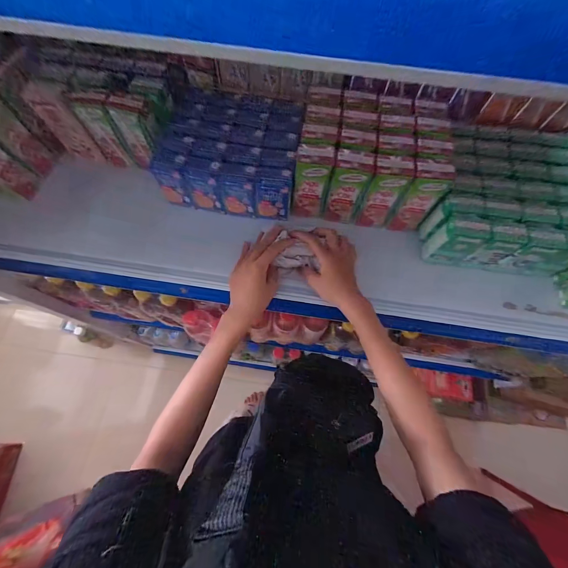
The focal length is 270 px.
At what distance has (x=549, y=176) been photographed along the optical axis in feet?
1.27

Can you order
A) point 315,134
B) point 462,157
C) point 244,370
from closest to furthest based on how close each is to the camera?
point 315,134 < point 462,157 < point 244,370

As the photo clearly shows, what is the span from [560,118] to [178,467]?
2.447 ft

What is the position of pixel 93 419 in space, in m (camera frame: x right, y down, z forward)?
(-1.395, 0.993, 1.980)

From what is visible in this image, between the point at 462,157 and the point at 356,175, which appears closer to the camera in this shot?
the point at 356,175

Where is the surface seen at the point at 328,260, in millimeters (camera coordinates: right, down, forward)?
(67, -34, 404)

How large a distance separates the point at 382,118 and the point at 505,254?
0.26 metres

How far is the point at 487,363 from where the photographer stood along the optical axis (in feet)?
2.33

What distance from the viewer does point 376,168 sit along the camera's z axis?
36.0 centimetres

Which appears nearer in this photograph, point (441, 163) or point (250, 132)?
point (441, 163)

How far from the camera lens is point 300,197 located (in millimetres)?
427

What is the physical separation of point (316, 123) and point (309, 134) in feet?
0.09

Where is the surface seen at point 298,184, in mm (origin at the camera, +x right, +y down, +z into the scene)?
(22, -147, 399)

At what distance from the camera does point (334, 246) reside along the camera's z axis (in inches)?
16.11

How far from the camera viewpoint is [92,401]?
1982 mm

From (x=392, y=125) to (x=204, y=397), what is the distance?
0.46 metres

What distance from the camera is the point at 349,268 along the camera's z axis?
406mm

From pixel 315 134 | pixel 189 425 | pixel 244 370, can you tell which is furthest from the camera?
pixel 244 370

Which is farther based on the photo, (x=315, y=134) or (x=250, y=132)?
(x=250, y=132)

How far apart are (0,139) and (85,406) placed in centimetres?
215.7

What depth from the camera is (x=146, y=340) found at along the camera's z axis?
1.07 m

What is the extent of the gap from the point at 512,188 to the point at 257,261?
0.38m

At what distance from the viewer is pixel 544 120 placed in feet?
1.41
